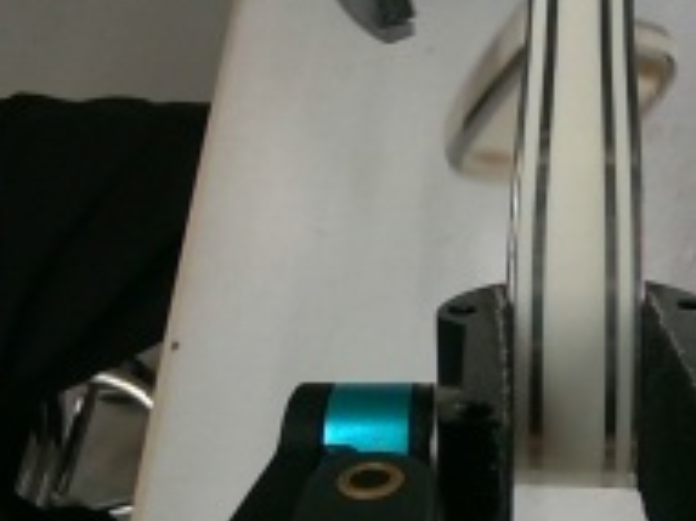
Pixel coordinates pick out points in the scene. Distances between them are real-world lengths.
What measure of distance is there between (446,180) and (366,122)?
0.129ft

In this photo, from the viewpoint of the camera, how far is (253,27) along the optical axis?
32.5 centimetres

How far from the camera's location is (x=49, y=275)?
0.422 meters

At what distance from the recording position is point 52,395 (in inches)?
16.91

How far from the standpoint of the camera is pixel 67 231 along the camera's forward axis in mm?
424

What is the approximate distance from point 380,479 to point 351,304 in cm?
19.0

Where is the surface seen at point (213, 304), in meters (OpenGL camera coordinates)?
(-0.043, -0.015, -0.271)

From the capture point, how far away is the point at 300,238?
0.276 metres

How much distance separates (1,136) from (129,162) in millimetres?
67

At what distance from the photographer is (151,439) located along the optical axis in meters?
0.254

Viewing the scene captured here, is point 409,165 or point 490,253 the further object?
point 409,165

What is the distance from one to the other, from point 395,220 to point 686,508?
0.202 metres

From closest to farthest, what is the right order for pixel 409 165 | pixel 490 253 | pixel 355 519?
1. pixel 355 519
2. pixel 490 253
3. pixel 409 165

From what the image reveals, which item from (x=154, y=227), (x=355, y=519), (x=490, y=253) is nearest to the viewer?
(x=355, y=519)

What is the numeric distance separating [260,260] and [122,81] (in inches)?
38.16

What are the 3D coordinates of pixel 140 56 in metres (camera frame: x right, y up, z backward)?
(-0.279, 0.280, -1.189)

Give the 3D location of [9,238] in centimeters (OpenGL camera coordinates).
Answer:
(-16.2, 0.9, -42.4)

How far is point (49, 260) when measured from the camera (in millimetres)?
421

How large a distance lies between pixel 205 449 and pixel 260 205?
86mm

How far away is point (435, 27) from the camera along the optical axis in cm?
30.7

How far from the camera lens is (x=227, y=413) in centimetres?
25.2

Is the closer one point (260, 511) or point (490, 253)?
point (260, 511)
